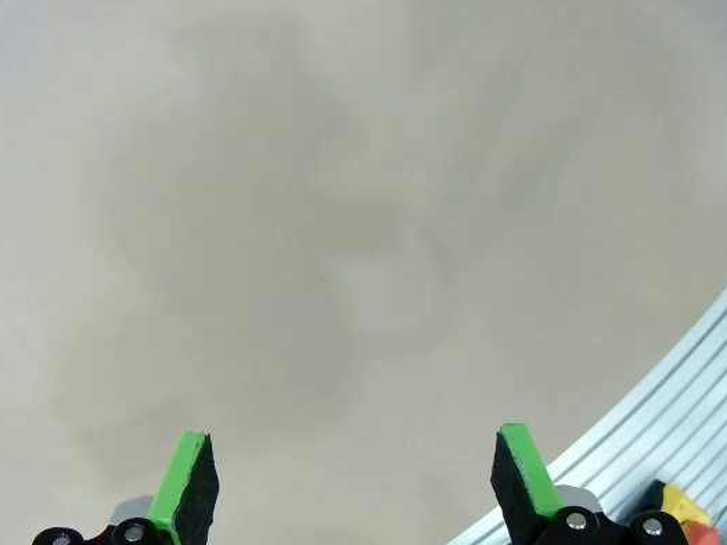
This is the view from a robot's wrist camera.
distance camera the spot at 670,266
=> 0.311 metres
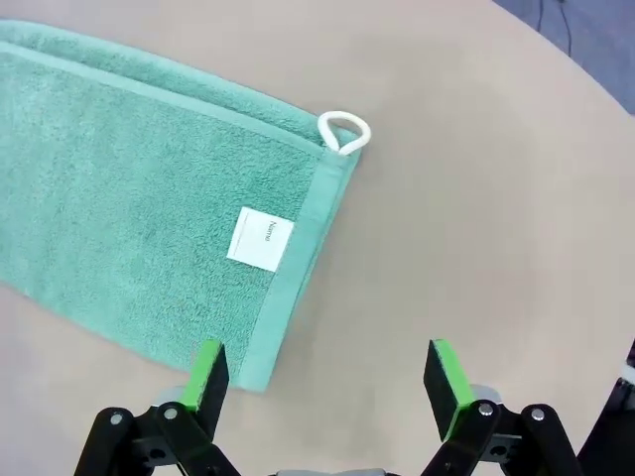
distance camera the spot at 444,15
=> 0.216 metres
